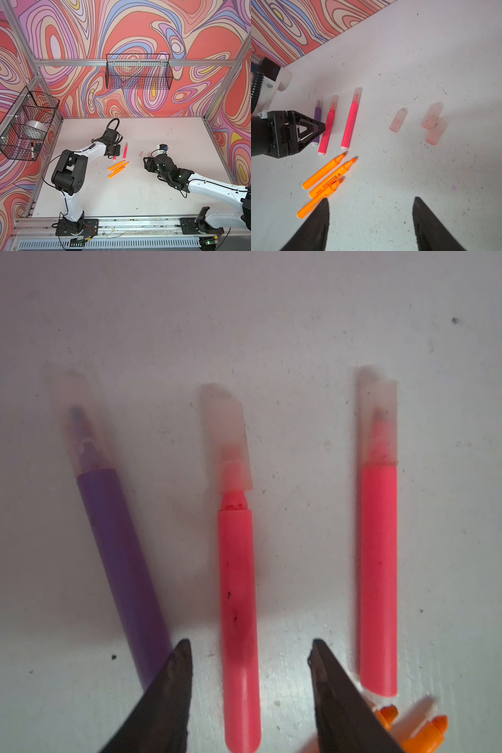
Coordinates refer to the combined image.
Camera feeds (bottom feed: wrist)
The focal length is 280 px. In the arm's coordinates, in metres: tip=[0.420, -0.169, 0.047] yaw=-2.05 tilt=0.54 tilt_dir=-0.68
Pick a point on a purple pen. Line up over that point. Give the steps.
Purple pen: pixel (119, 556)
Spot straight below the gripper: (242, 632)
Offset right in the picture ≈ -0.050 m
Offset up in the picture ≈ 0.031 m
Picture right, in the arm's axes = (cos(yaw), sin(yaw)) = (cos(-2.05), sin(-2.05)) = (-0.461, -0.887)
Picture up, in the arm's axes = (-sin(yaw), cos(yaw)) = (0.887, -0.461)
Move = offset right * picture right + offset up * picture up = -0.050 * (-0.461, -0.887) + 0.031 * (0.887, -0.461) = (0.051, 0.030) m
Goal = tip + move = (0.420, -0.169) + (0.051, 0.030) = (0.471, -0.139) m
Distance to move = sqrt(0.051^2 + 0.030^2) = 0.059 m
Lined up to begin with (within 0.02 m)? 0.059 >= 0.02, so no
